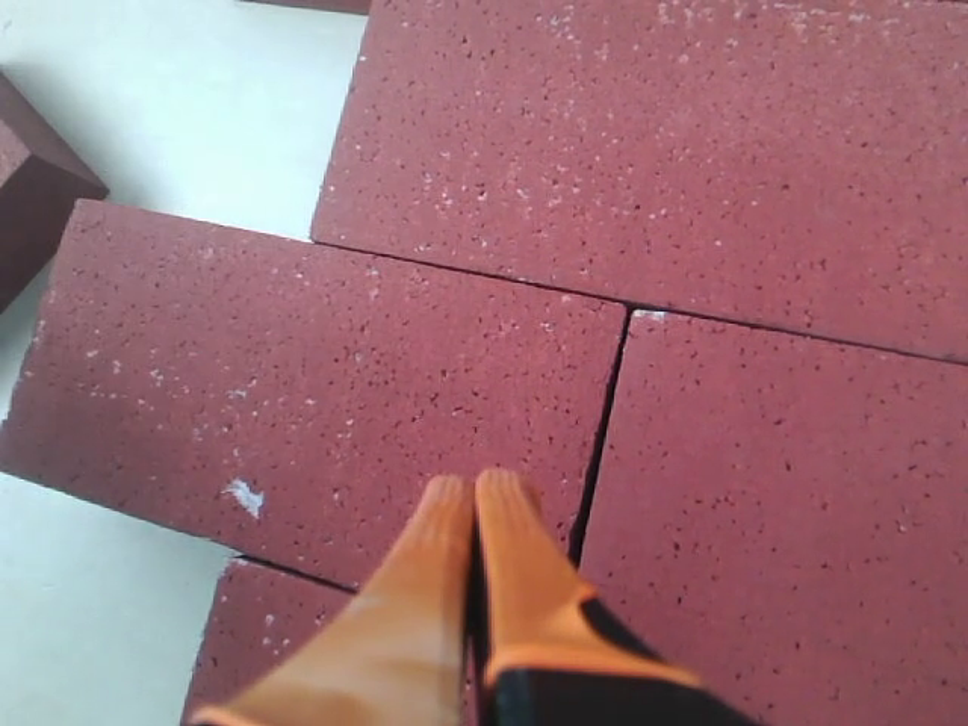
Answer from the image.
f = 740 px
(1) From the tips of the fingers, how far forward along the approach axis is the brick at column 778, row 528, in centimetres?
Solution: 9.4 cm
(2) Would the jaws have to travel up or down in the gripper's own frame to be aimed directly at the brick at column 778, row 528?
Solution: down
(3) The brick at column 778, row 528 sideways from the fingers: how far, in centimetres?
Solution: right 9.3 cm
